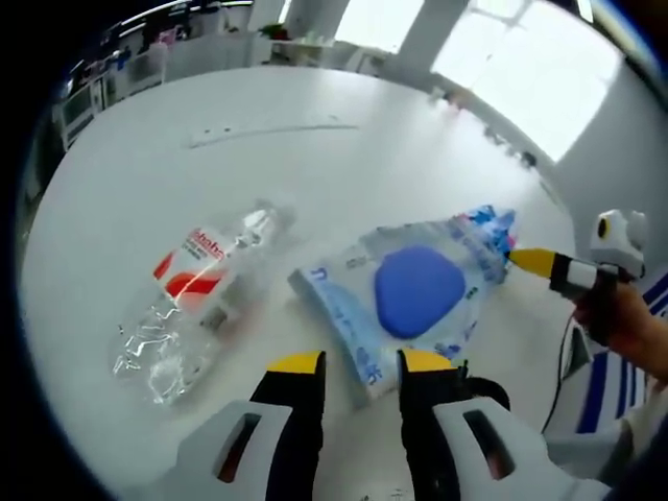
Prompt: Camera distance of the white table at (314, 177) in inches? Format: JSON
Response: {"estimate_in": 9.6}

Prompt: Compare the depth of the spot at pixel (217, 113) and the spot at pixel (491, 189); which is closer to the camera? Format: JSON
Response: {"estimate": "spot at pixel (217, 113)"}

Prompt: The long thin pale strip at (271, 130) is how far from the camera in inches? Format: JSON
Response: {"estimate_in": 11.0}

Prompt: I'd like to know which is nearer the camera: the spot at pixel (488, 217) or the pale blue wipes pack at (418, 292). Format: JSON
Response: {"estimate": "pale blue wipes pack at (418, 292)"}

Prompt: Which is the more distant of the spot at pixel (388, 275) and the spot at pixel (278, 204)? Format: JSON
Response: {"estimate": "spot at pixel (388, 275)"}

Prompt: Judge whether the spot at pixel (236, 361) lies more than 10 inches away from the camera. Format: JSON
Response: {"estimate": false}

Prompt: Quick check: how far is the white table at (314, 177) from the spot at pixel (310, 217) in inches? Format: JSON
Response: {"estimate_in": 2.5}

